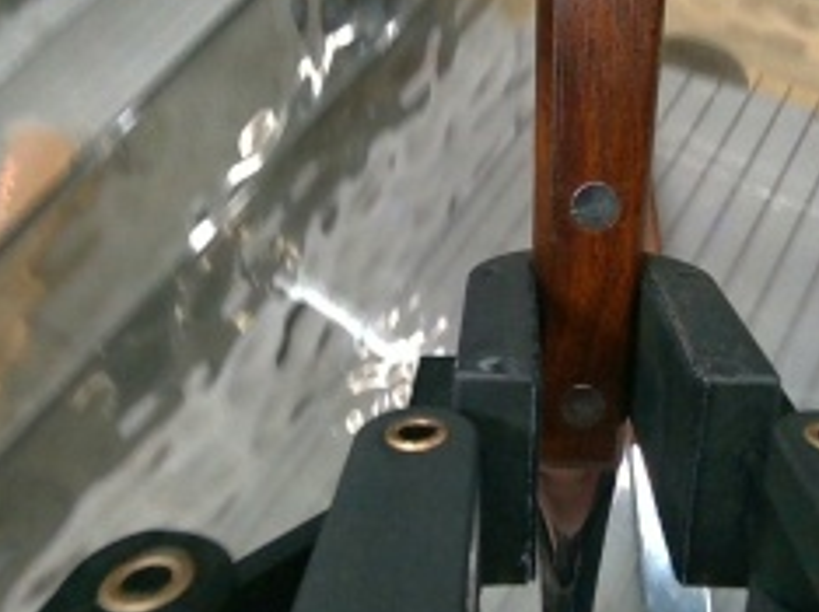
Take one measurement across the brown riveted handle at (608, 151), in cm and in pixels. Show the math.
Actual size ≈ 1.2 cm
Edges: (538, 150), (650, 152)
Size in the image = √((650 − 538)² + (152 − 150)²) = 112 px
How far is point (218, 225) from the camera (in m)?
0.195
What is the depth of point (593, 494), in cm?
9.5
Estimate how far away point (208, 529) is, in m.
0.186
